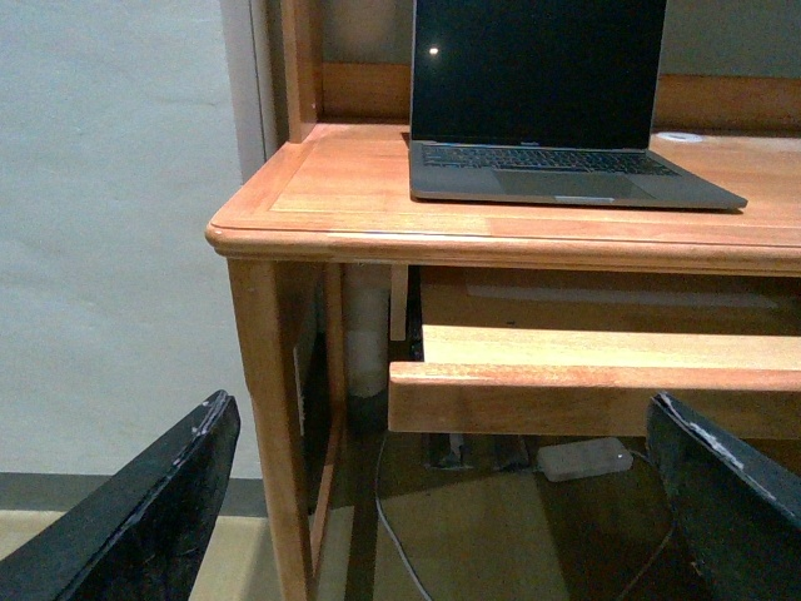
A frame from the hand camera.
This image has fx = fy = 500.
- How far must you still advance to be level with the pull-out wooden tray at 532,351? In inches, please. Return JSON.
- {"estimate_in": 9.5}
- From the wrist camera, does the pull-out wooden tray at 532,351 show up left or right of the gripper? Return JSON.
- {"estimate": "right"}
